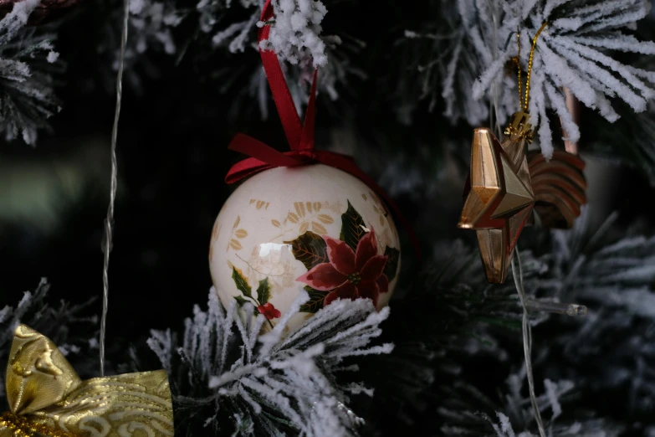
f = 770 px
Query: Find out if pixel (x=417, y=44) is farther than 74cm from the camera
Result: No.
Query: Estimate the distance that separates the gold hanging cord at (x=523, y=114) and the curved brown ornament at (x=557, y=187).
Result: 6.2cm.
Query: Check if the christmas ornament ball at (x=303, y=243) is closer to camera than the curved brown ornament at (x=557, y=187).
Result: Yes.
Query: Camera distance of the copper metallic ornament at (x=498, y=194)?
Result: 29.9cm.
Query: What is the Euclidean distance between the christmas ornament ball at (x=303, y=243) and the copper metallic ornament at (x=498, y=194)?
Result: 8.2cm.
